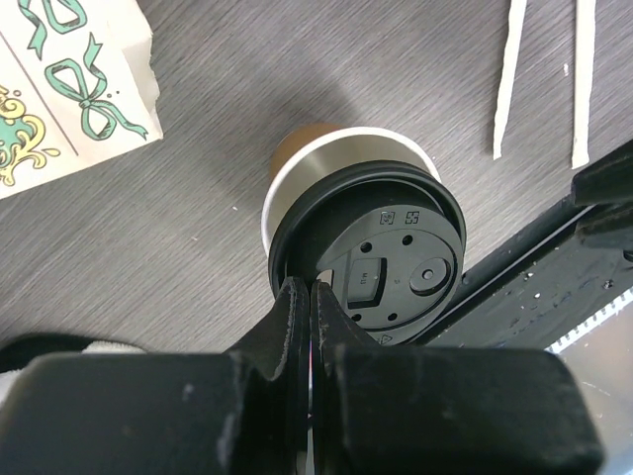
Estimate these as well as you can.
[INFO] the spot at <542, 216> depth: 13.4 in
[INFO] farther from camera (the spot at <335, 291> vs the spot at <295, 77>): the spot at <295, 77>
[INFO] lens-to-spot at <462, 161> distance: 11.2 in
[INFO] farther one between the spot at <87, 48> and the spot at <163, 215>: the spot at <163, 215>
[INFO] est. distance the spot at <335, 291> to the spot at <163, 215>: 5.9 in
[INFO] the spot at <138, 255> z distance from camera: 10.3 in
